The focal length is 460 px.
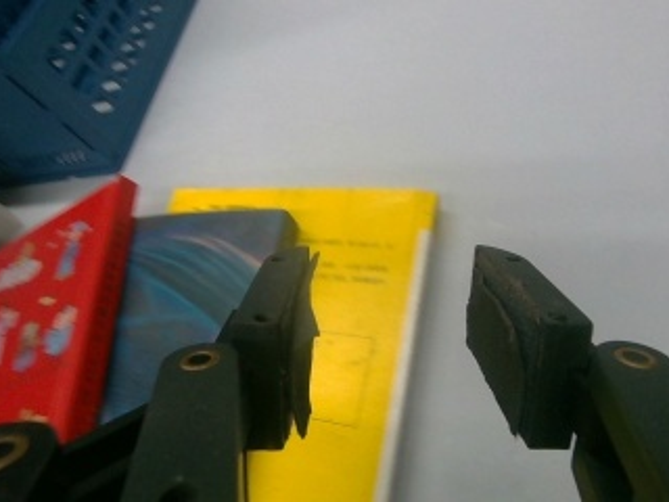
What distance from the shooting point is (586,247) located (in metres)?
0.180

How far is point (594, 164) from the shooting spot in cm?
19.7

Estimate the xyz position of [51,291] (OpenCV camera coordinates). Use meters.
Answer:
(-0.130, 0.019, 0.211)

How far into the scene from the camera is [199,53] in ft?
1.145

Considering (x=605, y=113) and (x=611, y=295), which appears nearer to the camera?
(x=611, y=295)

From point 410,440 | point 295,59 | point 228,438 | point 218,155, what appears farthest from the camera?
point 295,59

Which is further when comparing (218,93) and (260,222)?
(218,93)

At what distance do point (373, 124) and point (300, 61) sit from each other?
87 millimetres

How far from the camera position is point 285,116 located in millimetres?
281

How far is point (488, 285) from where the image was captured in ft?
0.290

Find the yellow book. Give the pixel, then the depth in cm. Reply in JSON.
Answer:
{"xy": [358, 314], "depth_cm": 18.3}

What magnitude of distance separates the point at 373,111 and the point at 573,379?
0.696 feet

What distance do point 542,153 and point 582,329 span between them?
6.39 inches

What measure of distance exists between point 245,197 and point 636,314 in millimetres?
178

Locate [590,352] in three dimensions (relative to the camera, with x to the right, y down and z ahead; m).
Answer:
(0.040, 0.016, 0.068)

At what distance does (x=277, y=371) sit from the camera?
73 mm

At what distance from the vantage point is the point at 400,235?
0.194m

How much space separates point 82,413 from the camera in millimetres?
170
